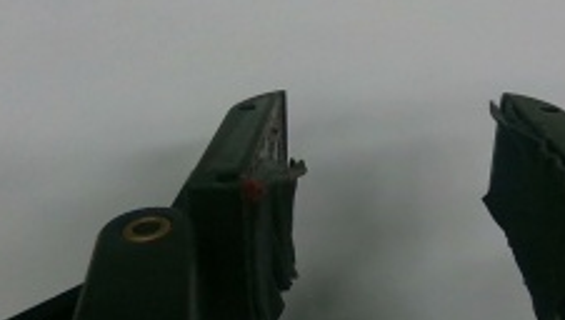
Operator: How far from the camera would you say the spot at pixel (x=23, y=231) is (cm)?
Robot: 13.8 cm.
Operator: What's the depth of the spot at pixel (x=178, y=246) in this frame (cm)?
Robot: 7.0 cm.
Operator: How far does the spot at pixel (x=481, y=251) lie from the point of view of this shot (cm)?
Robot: 13.4 cm.
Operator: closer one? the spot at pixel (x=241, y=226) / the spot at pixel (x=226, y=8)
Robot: The spot at pixel (x=241, y=226).
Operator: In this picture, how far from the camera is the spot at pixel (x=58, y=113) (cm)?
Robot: 15.3 cm.
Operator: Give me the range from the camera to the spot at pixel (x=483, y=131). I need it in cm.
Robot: 15.0 cm.
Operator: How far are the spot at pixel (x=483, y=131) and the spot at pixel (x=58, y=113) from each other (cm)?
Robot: 11.8 cm.
